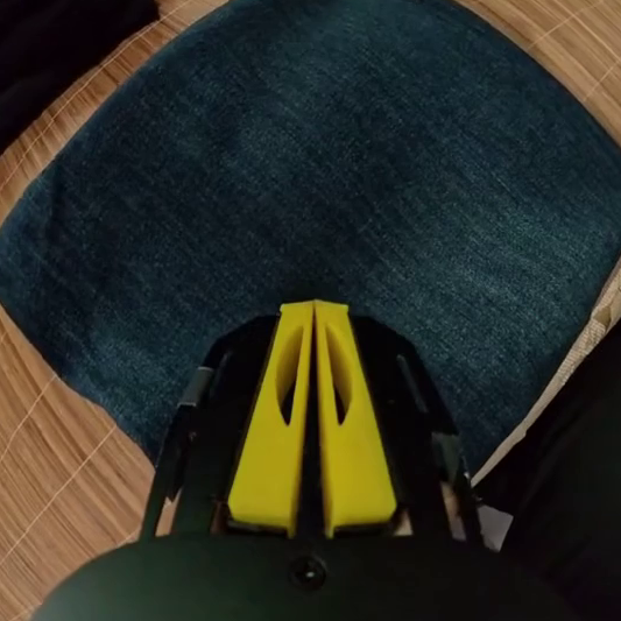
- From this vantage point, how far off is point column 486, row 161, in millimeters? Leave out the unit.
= 195
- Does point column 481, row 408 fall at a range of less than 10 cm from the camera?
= no
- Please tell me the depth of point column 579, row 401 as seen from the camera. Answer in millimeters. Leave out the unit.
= 232
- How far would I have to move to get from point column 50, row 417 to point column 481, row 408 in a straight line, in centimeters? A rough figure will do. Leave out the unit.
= 40
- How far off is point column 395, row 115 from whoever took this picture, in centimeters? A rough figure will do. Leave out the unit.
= 19
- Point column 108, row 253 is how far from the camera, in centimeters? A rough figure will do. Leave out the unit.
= 19
